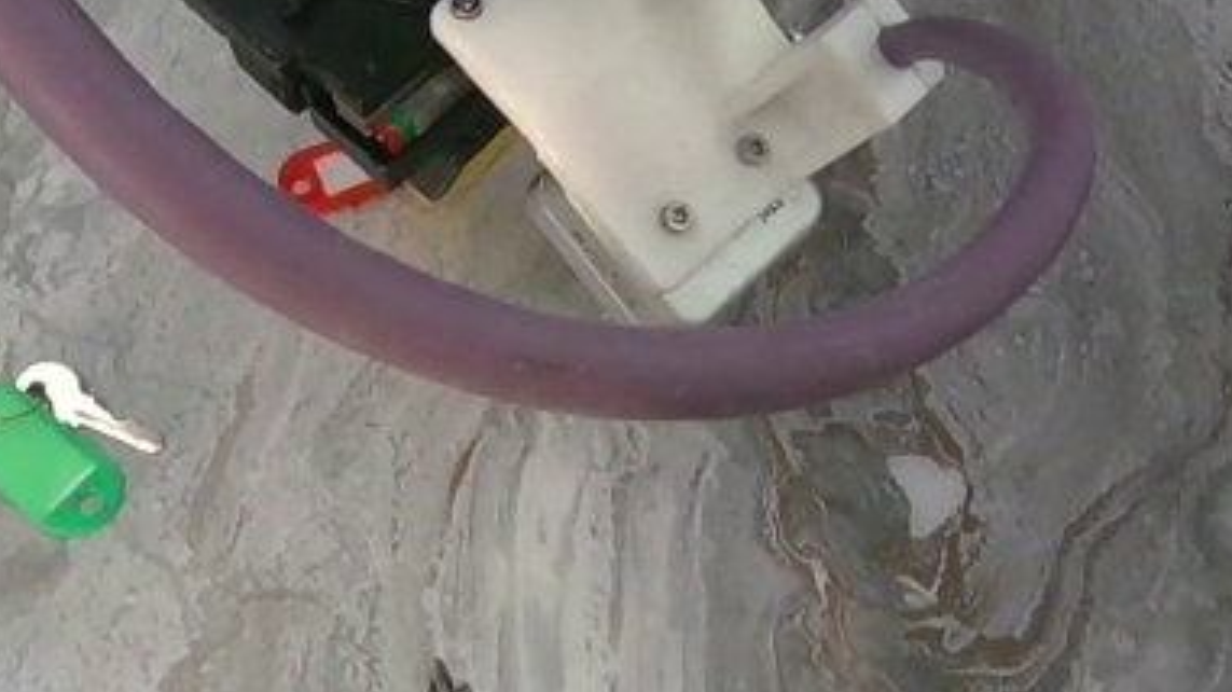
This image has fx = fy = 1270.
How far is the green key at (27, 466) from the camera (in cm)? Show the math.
Real size ≈ 2.1 cm
Endpoints: (4, 493), (63, 425)
Size in the image = √((63 - 4)² + (493 - 425)²) = 90 px
Depth = focal length · real size / size in the image = 1270 · 2.1 / 90 = 29.6 cm
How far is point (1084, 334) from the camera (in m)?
0.329
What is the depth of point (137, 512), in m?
0.296
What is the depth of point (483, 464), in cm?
30.6
